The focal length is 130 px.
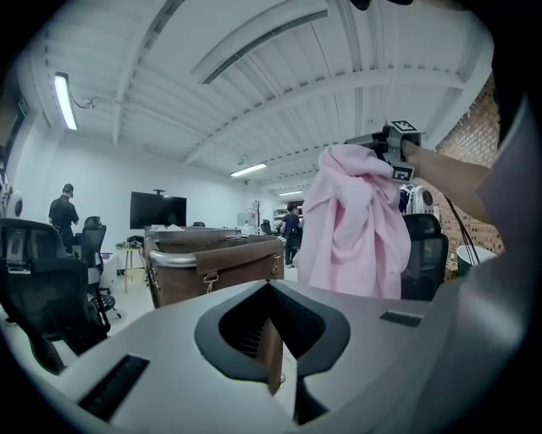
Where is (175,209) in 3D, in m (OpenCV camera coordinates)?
(-2.023, -0.103, 2.464)

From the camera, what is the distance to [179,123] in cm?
173.0

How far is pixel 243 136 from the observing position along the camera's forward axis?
2.430 meters

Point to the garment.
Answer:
(351,221)

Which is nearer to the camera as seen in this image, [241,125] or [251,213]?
[241,125]

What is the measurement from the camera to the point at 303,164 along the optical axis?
3849mm

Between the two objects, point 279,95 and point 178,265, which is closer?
point 178,265

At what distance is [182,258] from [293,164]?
13.556 feet

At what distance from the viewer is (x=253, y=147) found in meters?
2.847

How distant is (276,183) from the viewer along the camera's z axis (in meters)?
4.784

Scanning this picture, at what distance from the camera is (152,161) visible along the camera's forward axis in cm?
225.6

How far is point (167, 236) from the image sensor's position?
39.3 centimetres

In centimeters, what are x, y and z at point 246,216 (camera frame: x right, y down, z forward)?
(-73.4, 7.0, 427.5)

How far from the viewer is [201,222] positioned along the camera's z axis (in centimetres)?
335.5

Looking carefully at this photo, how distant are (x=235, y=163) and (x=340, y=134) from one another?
2.864m

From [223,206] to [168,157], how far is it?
7.095 feet

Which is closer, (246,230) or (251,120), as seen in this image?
(251,120)

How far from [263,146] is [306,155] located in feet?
3.677

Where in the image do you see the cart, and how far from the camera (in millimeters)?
(212, 264), 222 millimeters
